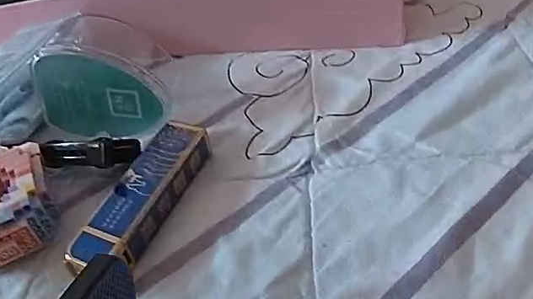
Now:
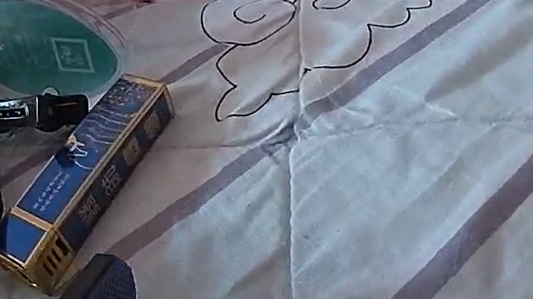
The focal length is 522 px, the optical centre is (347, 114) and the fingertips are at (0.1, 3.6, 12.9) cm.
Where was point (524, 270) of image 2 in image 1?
[491, 267]
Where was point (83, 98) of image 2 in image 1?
[136, 141]
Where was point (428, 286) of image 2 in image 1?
[418, 279]
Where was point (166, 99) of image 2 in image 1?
[206, 141]
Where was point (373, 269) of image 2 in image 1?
[376, 268]
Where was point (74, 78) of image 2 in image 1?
[124, 122]
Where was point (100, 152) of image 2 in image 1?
[156, 183]
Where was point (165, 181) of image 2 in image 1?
[209, 205]
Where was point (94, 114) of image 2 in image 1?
[147, 153]
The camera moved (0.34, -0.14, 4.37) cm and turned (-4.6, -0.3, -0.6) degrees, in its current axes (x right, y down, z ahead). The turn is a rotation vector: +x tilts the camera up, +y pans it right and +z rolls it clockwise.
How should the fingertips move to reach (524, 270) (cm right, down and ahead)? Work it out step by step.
Match in image 1: (491, 267)
Lens distortion: large, but it mostly cancels out here
Without the rotation = (491, 267) rotated by (4.6, 0.3, 0.6) degrees = (490, 224)
Parallax in y = 224 - 270 = -46 px
Pixels from centre = 224 - 114 = 110 px
Depth = (focal length · move down - pixels from centre · move ahead) / parallax = (522 · (-0.14) - 110 · 4.37) / (-46) = (-73.08 - 480.7) / (-46) = -553.78 / (-46) = 12.0 cm
Right of the camera ≈ 4.4 cm
Down from the camera ≈ 3.9 cm
Offset = (right, down, depth) - fingertips = (4.4, 3.9, 12.0) - (0.1, 3.6, 12.9) = (4.3, 0.3, -0.9) cm
Between the fingers? maybe
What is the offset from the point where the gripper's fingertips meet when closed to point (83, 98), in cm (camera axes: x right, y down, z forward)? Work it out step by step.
Match in image 1: (136, 141)
Lens distortion: too large to triangulate
Estimated depth ≈ 15.9 cm
Right of the camera ≈ -8.9 cm
Down from the camera ≈ -0.5 cm
Offset = (right, down, depth) - fingertips = (-8.9, -0.5, 15.9) - (0.1, 3.6, 12.9) = (-9.0, -4.1, 3.0) cm
Between the fingers? no
